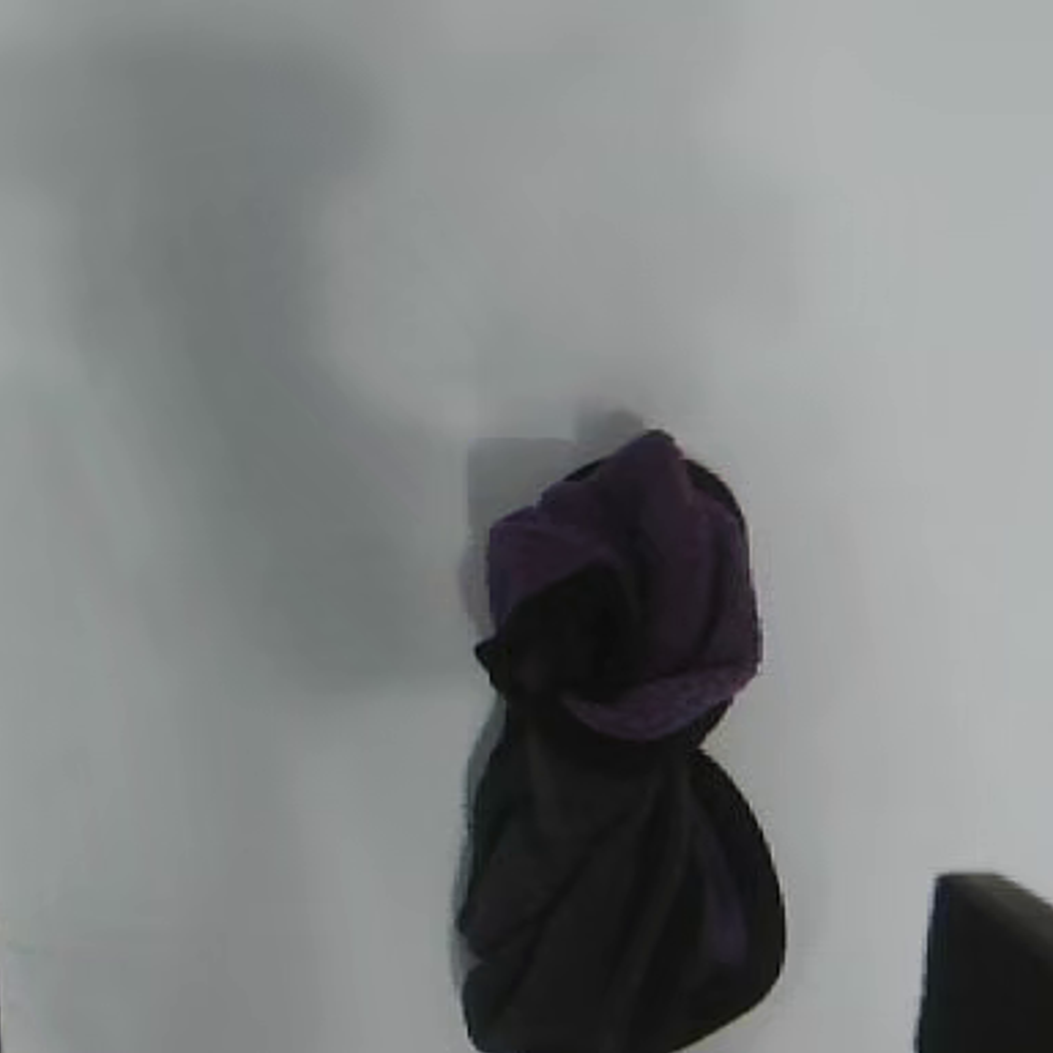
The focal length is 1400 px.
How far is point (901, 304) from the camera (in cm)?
26.6
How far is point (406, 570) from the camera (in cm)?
29.9
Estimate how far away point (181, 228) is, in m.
0.314
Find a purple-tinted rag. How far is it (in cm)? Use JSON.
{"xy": [633, 521], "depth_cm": 26.2}
